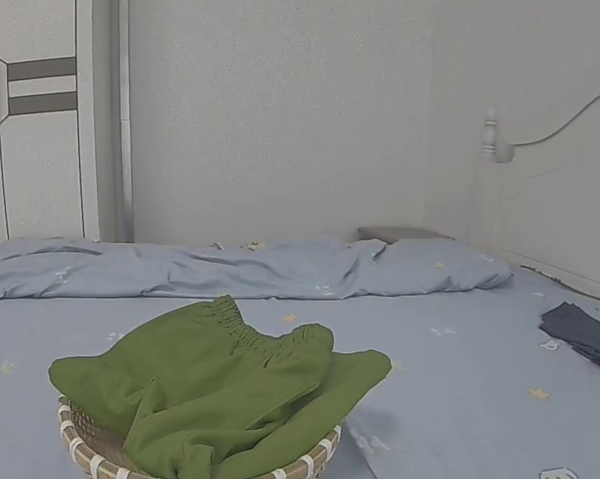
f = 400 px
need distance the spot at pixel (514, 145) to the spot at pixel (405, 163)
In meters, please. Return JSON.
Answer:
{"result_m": 0.68}
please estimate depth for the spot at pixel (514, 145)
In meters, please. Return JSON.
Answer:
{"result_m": 1.55}
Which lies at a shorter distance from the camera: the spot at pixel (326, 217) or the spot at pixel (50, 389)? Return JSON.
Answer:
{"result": "spot at pixel (50, 389)"}
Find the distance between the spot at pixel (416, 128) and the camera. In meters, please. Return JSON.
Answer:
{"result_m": 2.16}
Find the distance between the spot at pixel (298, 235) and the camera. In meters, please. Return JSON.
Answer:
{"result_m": 2.04}
